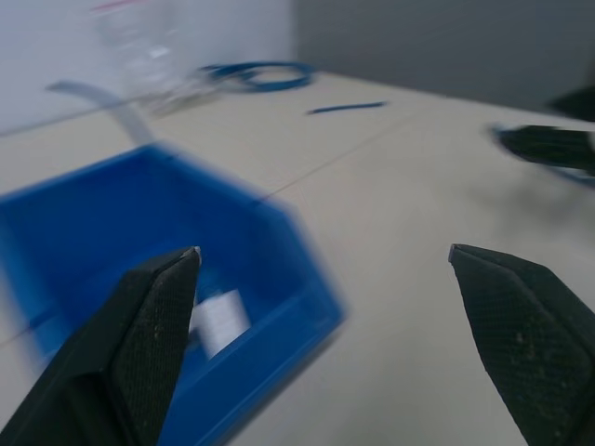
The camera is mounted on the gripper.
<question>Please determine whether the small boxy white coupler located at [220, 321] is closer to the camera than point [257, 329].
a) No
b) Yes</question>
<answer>a</answer>
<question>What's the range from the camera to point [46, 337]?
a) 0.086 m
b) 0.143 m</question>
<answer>b</answer>
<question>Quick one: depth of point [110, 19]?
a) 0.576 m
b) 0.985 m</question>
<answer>a</answer>
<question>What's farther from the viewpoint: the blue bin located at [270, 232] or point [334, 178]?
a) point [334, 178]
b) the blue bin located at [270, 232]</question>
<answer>a</answer>
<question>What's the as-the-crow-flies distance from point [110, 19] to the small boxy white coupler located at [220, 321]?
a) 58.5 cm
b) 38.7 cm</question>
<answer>a</answer>
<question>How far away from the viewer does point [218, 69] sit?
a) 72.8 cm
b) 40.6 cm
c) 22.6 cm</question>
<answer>a</answer>
